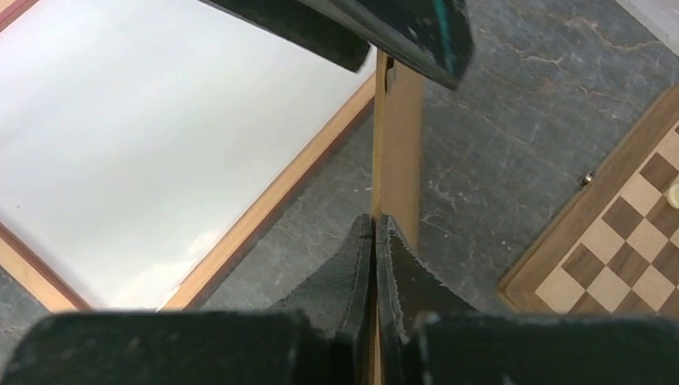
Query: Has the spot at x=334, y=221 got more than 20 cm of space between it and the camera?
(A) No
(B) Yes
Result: (B) Yes
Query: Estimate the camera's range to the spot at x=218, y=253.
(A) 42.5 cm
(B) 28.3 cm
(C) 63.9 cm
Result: (A) 42.5 cm
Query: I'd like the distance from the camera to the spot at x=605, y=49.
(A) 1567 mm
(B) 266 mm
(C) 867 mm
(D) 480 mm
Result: (D) 480 mm
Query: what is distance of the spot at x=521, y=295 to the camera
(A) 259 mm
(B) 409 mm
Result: (B) 409 mm
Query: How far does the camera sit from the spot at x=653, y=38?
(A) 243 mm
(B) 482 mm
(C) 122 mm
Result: (B) 482 mm
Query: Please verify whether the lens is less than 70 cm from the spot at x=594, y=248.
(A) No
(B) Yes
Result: (B) Yes
